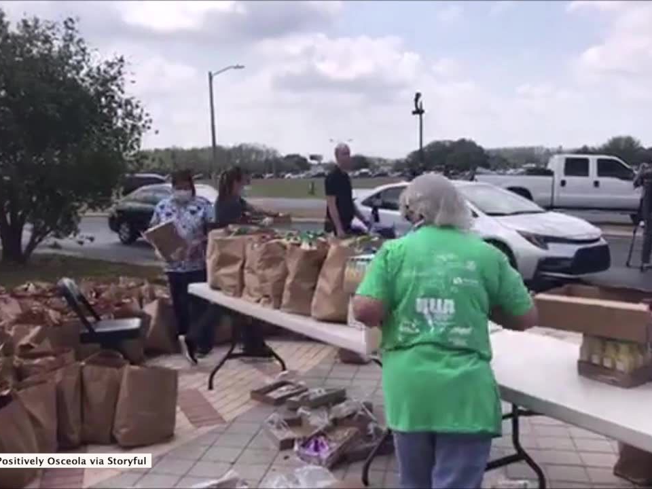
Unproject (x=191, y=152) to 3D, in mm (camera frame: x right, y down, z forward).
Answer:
(-357, -244, 2088)

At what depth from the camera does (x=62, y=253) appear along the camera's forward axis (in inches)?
110

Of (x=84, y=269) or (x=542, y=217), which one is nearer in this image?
(x=84, y=269)

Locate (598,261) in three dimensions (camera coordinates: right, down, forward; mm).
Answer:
(2266, 144, 6438)

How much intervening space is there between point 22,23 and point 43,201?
0.61 meters

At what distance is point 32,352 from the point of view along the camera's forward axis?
365 cm

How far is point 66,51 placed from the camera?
6.90ft

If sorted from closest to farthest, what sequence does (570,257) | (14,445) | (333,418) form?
(14,445)
(333,418)
(570,257)

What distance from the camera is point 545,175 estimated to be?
422 centimetres

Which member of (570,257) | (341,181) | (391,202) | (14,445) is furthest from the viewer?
(570,257)

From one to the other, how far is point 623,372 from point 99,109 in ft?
5.77

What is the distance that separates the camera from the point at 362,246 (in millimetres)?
3337

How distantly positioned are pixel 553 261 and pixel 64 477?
16.9ft

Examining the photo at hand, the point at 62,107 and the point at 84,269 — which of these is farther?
the point at 84,269

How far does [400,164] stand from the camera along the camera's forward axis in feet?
9.38

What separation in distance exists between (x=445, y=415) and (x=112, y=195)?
130 cm

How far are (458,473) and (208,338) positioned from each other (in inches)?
130

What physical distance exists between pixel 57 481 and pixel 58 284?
2.65 ft

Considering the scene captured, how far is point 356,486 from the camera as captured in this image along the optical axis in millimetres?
3031

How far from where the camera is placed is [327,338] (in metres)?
3.19

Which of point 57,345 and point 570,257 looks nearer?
point 57,345

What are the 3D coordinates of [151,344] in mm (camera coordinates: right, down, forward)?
(-1148, 658, 5178)

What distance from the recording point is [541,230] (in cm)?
709
